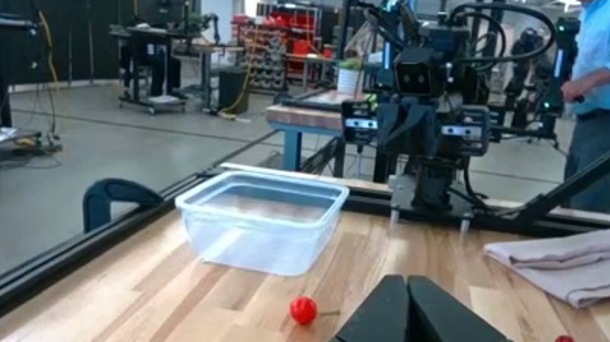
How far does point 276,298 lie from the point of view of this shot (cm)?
Looks like 48.9 cm.
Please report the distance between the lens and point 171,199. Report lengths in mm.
That's 729 mm.
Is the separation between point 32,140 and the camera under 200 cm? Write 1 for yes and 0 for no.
0
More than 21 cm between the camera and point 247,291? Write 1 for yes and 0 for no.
1
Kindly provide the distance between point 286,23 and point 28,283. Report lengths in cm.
About 504.6 cm.
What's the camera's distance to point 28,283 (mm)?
That's 462 mm.
